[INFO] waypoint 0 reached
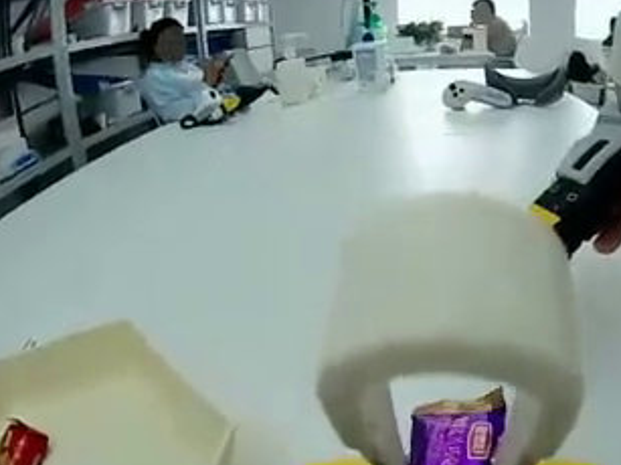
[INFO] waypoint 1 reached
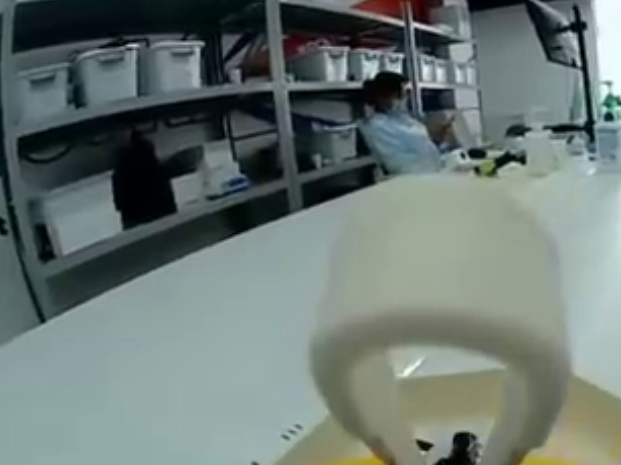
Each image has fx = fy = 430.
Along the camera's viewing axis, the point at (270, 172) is 287cm out.
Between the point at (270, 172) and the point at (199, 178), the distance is 74cm.
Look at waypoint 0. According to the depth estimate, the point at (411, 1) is 479cm from the camera.
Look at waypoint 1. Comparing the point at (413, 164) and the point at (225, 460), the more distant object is the point at (413, 164).
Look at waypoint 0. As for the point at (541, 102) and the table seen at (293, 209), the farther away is the point at (541, 102).
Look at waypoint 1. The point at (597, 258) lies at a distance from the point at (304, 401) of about 38cm.
